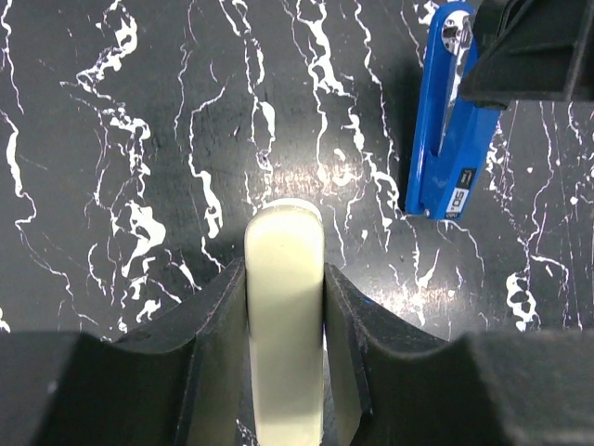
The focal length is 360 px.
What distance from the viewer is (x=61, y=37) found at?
27.7cm

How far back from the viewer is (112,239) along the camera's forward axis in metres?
0.28

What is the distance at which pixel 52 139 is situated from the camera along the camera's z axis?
0.28m

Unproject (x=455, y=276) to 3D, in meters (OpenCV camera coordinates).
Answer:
(0.140, 0.043, 0.307)

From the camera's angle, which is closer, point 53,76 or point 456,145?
point 456,145

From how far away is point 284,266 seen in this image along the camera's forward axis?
12.5cm

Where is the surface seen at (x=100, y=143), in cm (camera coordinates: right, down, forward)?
(-14.8, -6.4, 28.1)

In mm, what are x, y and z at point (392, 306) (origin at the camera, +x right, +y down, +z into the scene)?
(85, 67, 302)

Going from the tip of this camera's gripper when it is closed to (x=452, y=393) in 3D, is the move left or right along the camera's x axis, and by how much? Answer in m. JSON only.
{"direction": "right", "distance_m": 0.017}

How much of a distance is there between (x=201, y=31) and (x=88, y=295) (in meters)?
0.23

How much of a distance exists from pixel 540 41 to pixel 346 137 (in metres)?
0.14

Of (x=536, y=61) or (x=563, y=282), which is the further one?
(x=563, y=282)

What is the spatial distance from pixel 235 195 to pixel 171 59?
11.8cm

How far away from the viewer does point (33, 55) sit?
27.6 cm

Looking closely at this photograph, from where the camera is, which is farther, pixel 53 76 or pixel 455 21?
pixel 53 76

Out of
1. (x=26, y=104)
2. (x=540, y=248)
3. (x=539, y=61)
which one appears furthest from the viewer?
(x=540, y=248)

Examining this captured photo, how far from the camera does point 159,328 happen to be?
0.08m

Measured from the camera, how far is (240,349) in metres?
0.12

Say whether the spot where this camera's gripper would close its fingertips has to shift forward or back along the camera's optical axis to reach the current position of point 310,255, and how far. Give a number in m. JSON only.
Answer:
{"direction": "back", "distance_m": 0.025}

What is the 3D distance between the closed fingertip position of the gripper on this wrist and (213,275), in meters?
0.15

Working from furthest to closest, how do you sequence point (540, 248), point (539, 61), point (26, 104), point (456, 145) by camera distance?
point (540, 248) > point (26, 104) > point (456, 145) > point (539, 61)

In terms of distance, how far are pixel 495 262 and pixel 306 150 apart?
0.19 metres

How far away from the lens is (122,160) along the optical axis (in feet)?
0.93

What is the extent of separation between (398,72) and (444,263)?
16.3 cm

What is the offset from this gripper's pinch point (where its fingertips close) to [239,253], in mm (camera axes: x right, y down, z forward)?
(-38, 4, 142)

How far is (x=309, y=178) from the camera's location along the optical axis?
0.967 feet

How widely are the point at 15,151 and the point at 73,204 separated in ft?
0.20
